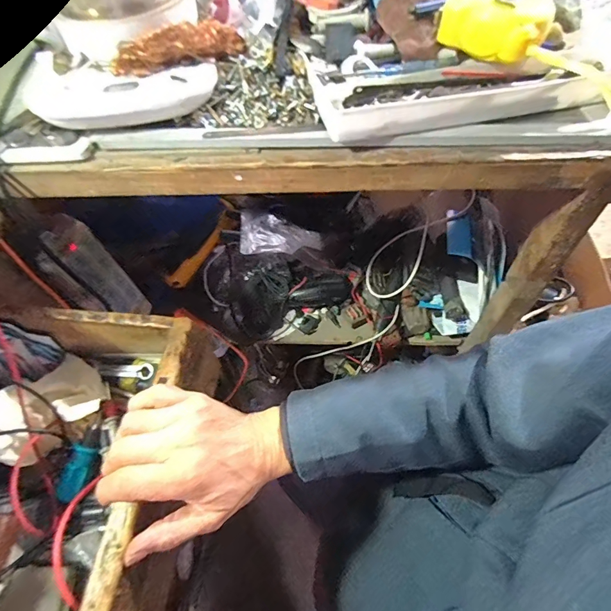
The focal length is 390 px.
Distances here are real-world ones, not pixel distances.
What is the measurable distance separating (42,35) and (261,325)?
464mm

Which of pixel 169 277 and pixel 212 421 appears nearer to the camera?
pixel 212 421

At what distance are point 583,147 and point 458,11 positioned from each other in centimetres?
15.6

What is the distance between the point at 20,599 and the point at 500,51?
603mm

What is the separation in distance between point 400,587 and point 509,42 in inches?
19.78

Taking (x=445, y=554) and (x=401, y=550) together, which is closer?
(x=445, y=554)

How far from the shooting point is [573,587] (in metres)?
0.178

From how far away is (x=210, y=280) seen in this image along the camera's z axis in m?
0.728

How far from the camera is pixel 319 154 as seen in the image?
0.339 metres

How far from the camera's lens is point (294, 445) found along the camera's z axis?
0.335 metres

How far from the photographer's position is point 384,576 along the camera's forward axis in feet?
1.343

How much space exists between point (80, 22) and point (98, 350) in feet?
1.045

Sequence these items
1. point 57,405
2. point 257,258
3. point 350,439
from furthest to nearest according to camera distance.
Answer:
point 257,258, point 57,405, point 350,439

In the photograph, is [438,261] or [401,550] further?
[438,261]

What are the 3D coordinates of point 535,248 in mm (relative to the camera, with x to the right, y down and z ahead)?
(261, -65, 443)

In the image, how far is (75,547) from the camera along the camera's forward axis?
0.351 meters

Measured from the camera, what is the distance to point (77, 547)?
1.152 feet

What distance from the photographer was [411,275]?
63.7 cm

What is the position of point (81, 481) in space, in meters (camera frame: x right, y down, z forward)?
(-0.211, 0.165, 0.368)

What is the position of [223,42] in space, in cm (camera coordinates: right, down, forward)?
(-7.7, -24.6, 36.6)

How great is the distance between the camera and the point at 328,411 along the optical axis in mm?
345

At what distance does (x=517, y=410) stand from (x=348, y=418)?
0.132 metres

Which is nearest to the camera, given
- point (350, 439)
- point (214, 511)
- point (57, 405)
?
point (214, 511)
